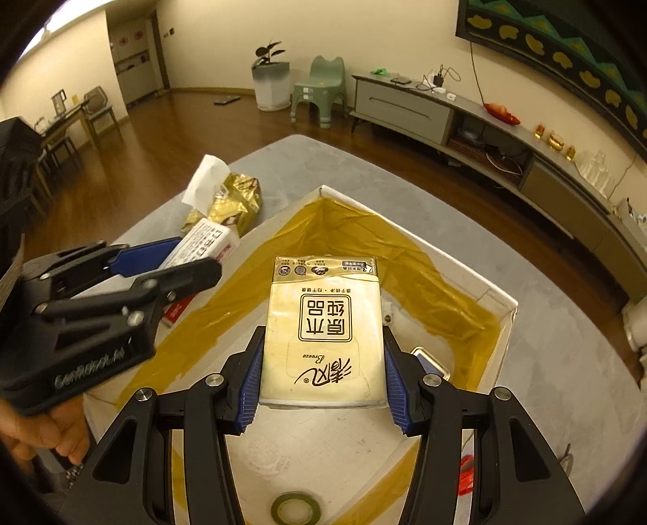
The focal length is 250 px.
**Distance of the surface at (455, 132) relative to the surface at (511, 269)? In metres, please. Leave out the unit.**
1.238

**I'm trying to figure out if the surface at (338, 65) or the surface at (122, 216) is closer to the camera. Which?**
surface at (122, 216)

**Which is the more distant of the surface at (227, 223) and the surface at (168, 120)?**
surface at (168, 120)

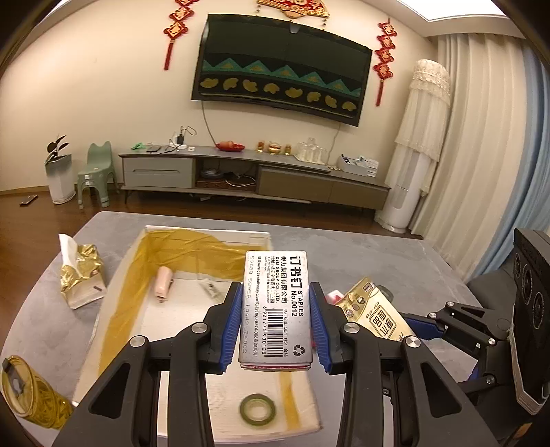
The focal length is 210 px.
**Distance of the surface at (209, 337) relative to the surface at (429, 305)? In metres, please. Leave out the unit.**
0.578

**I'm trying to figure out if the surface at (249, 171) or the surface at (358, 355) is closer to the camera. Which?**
surface at (358, 355)

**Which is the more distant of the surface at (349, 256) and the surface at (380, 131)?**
surface at (380, 131)

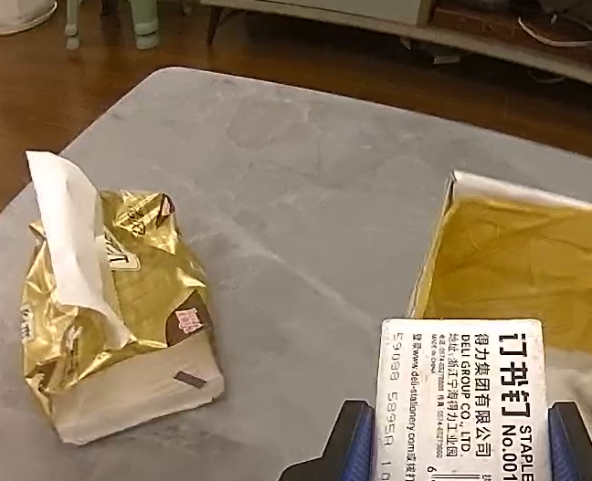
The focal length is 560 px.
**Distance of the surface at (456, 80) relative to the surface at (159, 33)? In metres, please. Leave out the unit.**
0.985

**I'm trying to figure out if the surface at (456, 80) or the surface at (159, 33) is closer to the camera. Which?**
surface at (456, 80)

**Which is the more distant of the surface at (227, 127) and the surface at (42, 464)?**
surface at (227, 127)

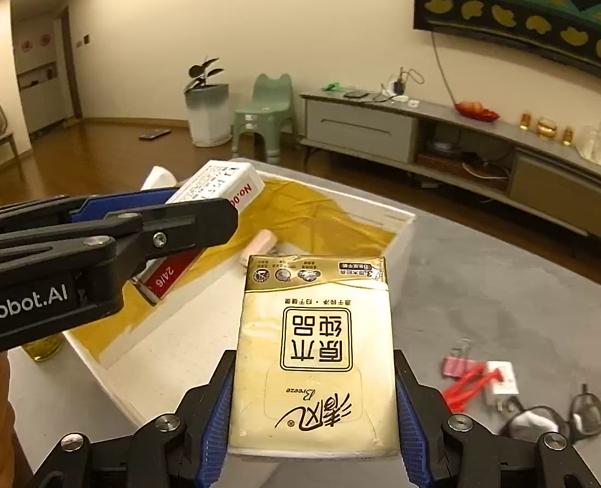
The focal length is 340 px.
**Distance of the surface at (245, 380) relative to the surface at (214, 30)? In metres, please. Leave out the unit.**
2.766

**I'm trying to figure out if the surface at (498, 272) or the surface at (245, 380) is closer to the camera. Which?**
surface at (245, 380)

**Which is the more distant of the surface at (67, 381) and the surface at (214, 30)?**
surface at (214, 30)

